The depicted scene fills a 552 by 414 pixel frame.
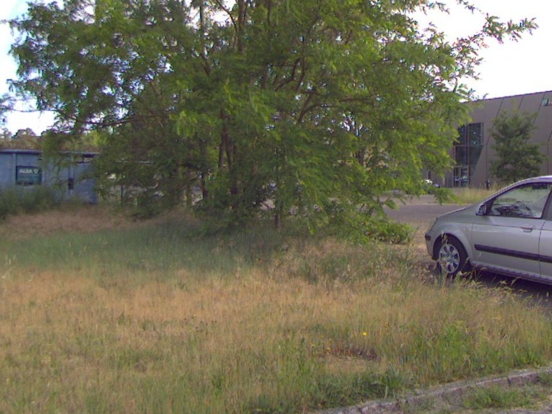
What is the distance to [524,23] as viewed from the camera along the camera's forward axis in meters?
10.6

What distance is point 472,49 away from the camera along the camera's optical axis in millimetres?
10970

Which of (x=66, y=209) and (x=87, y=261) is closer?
(x=87, y=261)

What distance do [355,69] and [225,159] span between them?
4.76 metres

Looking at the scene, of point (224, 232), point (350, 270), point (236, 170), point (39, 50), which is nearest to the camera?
point (350, 270)

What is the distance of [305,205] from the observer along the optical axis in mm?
8328

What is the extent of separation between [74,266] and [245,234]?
2573 millimetres

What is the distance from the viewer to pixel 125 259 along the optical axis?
9.07 meters

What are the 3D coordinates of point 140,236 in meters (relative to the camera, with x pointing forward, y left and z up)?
(10.42, 2.22, -0.45)

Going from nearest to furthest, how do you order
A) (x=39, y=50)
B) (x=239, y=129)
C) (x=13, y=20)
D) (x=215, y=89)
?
(x=239, y=129)
(x=215, y=89)
(x=13, y=20)
(x=39, y=50)

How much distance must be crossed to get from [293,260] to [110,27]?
4.24 m

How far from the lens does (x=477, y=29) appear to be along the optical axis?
1049cm

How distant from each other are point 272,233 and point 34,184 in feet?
25.3

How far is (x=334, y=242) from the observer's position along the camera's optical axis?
31.5 feet

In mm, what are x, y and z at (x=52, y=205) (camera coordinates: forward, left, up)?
(14629, 5109, 46)

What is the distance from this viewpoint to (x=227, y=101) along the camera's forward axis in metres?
8.96

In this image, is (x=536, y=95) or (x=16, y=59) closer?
(x=16, y=59)

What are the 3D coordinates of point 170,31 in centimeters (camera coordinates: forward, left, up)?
(1050, 178, 283)

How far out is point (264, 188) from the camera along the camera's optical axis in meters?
10.9

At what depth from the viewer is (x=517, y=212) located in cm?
791

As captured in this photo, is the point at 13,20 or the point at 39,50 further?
the point at 39,50

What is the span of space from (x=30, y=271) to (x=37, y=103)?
24.3 feet

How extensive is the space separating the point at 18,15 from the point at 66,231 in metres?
5.33
